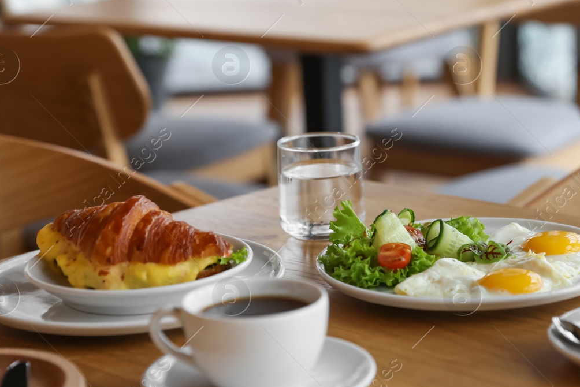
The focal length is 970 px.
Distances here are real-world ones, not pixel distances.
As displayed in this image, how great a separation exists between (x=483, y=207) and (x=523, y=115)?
1.38 m

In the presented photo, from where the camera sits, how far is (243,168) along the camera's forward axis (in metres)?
2.40

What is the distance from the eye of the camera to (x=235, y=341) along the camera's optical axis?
555 mm

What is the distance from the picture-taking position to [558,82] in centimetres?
454

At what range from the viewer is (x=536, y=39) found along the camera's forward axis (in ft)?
15.6

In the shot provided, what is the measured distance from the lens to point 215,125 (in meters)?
2.40

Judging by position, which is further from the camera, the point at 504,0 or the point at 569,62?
the point at 569,62

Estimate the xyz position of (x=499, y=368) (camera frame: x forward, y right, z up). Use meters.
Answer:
(0.63, 0.14, -0.11)

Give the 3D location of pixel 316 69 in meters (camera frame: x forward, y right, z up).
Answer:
(2.16, 0.06, 0.27)

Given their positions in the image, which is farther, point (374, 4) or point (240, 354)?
point (374, 4)

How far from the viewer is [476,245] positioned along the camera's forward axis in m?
0.76

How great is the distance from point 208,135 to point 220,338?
1.79m

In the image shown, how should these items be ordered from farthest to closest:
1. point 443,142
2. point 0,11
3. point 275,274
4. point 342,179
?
point 0,11
point 443,142
point 342,179
point 275,274

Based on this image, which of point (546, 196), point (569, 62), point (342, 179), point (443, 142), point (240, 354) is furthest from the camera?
point (569, 62)

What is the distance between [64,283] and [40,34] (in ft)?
3.61

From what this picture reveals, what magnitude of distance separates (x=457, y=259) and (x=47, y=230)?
321 millimetres

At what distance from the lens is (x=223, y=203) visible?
1.06 meters

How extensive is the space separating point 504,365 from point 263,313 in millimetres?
164

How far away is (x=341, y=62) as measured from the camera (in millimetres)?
2220

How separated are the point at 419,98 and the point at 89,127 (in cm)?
320

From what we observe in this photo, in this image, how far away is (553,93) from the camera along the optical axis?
454 centimetres

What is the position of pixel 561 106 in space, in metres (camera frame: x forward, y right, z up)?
(2.38, 0.67, 0.22)

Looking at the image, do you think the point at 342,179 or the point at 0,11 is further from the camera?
the point at 0,11
